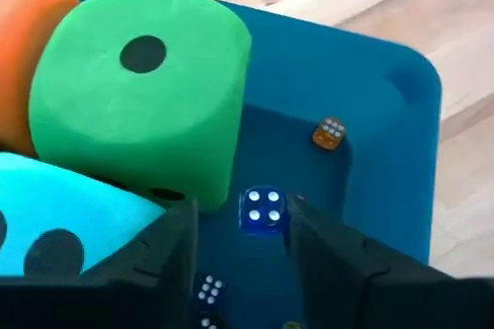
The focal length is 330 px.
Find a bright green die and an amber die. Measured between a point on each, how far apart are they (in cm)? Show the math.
Bright green die: pixel (139, 96), depth ≈ 11.5 cm
Amber die: pixel (329, 133), depth ≈ 18.5 cm
Gap in the image plane ≈ 9.2 cm
Depth gap = 18.5 - 11.5 = 7.0 cm
Distance = √(gap in the image plane² + depth gap²) = √(9.2² + 7.0²) = 11.6 cm
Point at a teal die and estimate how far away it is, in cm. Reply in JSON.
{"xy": [18, 233], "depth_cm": 9.5}
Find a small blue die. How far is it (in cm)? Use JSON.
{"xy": [263, 211], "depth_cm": 10.5}
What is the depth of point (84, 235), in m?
0.095
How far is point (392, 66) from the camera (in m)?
0.149
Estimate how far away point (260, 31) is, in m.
0.158
